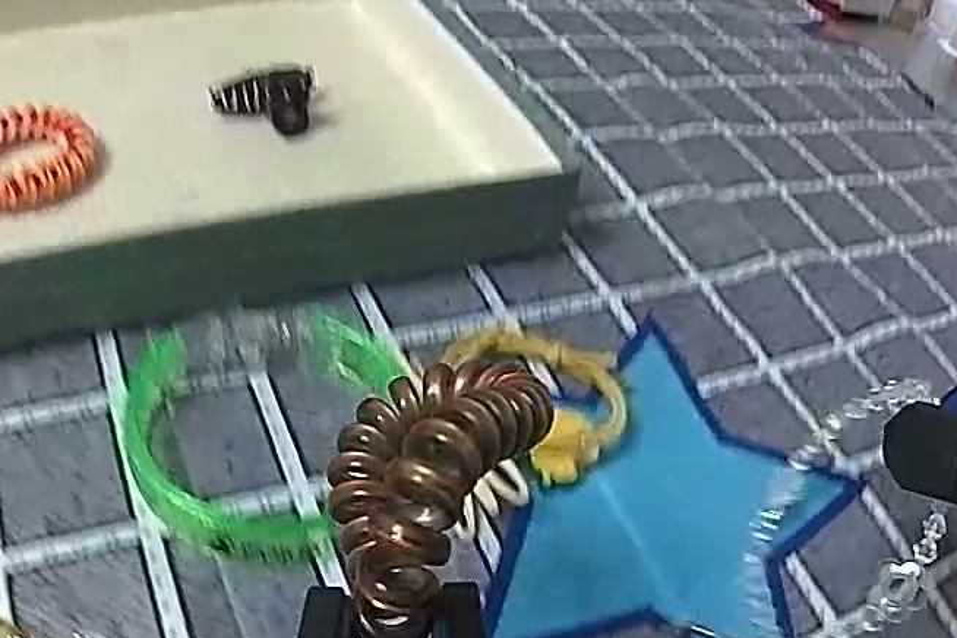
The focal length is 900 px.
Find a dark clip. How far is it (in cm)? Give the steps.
Location: (267, 98)
Edges: (212, 101), (312, 101)
Span in pixels = 312 - 212 = 100 px
Actual span ≈ 3.7 cm
Depth = focal length · actual span / span in pixels = 900 · 3.7 / 100 = 33.3 cm
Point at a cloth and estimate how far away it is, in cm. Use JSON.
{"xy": [897, 198], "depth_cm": 36.8}
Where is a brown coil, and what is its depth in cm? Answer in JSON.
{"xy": [432, 470], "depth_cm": 13.1}
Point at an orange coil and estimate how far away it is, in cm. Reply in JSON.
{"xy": [21, 158], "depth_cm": 29.4}
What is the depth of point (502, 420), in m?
0.144
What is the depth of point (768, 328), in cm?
28.8
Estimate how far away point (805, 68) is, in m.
0.454
